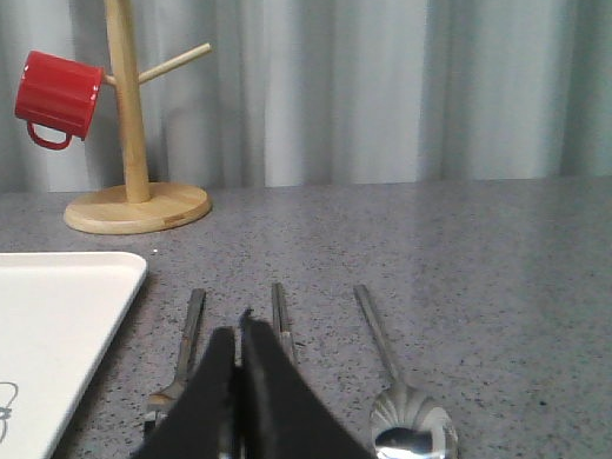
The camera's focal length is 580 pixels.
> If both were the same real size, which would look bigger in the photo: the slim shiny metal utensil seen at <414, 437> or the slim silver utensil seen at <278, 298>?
The slim shiny metal utensil.
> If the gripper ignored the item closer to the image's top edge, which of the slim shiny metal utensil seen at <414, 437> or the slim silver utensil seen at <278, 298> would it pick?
The slim shiny metal utensil.
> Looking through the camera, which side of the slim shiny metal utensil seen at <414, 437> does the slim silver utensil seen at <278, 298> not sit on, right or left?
Right.
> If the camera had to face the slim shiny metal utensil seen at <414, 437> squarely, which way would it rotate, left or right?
Right.
